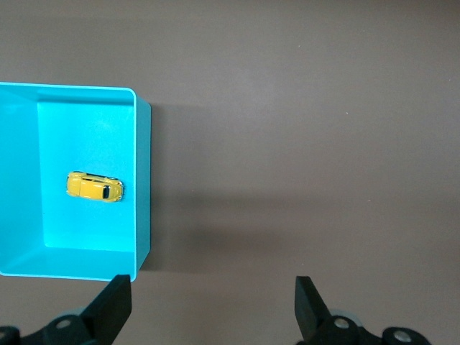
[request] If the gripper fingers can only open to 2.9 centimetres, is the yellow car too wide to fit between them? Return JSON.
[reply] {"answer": true}
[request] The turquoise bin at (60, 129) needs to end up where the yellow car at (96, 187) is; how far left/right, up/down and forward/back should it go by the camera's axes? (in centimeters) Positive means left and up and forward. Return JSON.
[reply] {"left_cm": -8.2, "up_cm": -11.0, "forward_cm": -2.1}
